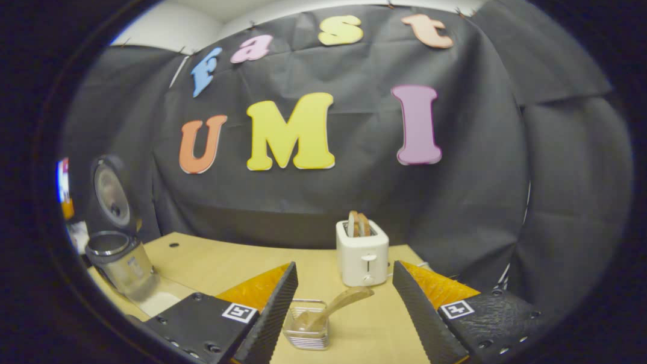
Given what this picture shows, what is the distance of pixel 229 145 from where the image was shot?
0.79 meters

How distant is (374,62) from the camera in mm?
631

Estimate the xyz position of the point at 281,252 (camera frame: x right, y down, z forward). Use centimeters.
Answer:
(-16.6, 30.5, 71.1)

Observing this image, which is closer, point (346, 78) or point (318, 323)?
point (318, 323)

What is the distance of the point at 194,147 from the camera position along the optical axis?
846 millimetres

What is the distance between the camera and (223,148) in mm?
794

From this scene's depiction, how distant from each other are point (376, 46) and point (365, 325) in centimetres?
102.9

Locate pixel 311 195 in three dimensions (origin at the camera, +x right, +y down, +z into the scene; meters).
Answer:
(-0.042, 0.053, 0.709)

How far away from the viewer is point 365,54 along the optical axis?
25.30 inches

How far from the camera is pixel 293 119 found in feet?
2.35

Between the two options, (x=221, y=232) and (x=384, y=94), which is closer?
(x=384, y=94)

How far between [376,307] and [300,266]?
30.8 cm

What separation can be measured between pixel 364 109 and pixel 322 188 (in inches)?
13.86

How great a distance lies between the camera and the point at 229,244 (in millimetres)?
781

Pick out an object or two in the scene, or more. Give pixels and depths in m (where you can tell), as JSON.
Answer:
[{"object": "toaster", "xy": [362, 253], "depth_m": 0.440}, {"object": "wooden spoon", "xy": [336, 307]}, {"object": "rice cooker", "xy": [118, 260]}, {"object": "chopstick holder", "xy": [307, 325], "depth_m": 0.227}]

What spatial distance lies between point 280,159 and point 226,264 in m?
0.49

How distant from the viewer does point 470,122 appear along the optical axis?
1.784 feet

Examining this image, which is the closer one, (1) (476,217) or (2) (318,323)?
(2) (318,323)
